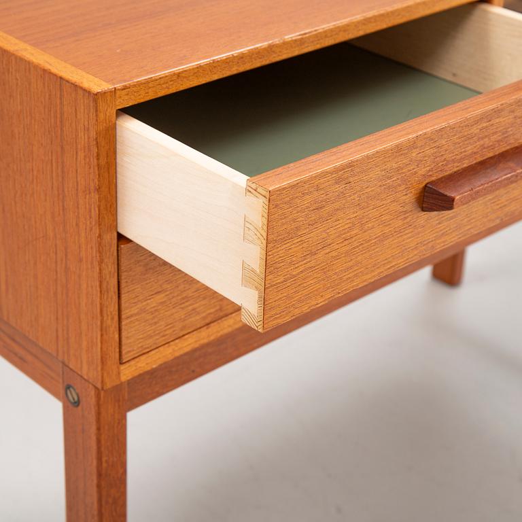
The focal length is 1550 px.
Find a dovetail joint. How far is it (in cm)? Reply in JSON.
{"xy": [259, 240], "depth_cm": 130.5}
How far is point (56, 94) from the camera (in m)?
1.404
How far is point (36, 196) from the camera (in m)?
1.491
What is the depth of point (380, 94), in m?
1.754
